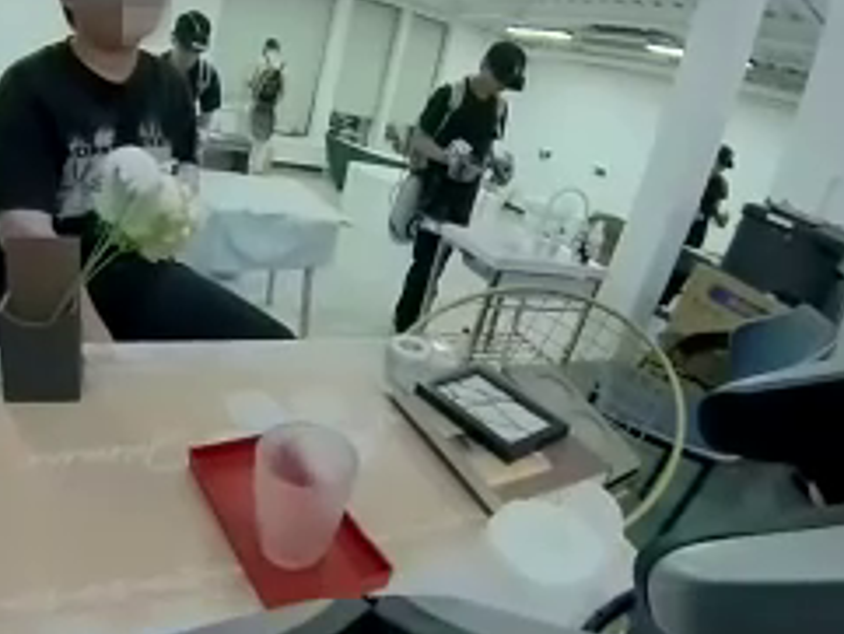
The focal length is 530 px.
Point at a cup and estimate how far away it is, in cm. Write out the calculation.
Pixel: (302, 467)
Edge pixels: (306, 425), (306, 565)
Apparent size = 565 - 425 = 140 px
True size ≈ 10.8 cm
Depth = focal length · true size / apparent size = 530 · 10.8 / 140 = 40.9 cm
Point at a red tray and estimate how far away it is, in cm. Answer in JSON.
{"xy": [348, 569], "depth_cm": 39.9}
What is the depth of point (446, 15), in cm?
518.1
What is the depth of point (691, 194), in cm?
224.4
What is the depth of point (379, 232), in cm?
421.0
